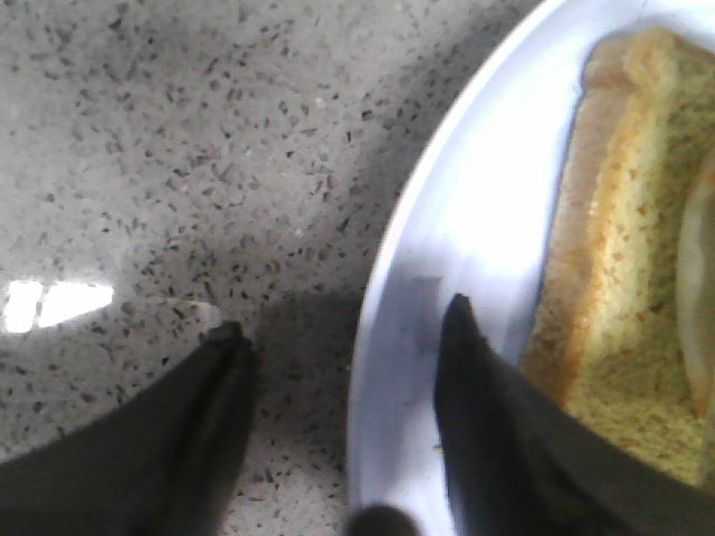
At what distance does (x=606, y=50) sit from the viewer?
0.128 m

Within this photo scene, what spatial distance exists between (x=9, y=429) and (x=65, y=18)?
88 mm

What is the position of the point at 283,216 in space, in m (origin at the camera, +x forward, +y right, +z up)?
(0.130, -0.018, 0.006)

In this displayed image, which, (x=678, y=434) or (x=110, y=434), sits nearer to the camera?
(x=110, y=434)

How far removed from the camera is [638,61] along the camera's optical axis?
12.3 centimetres

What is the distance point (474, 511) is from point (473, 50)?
10.5 cm

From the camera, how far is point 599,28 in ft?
0.410

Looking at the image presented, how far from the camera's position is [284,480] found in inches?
5.36

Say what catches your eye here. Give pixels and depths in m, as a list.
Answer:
- slice [625,278]: 0.126 m

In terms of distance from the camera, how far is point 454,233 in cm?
13.2

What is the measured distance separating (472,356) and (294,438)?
0.055 metres

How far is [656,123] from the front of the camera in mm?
124

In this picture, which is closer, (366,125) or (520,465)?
(520,465)

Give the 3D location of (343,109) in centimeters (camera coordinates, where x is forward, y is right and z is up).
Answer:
(13.2, -0.4, 3.2)

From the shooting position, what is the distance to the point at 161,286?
12.4 centimetres

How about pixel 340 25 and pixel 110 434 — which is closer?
pixel 110 434

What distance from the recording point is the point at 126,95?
119mm

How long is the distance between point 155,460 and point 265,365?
0.207 feet
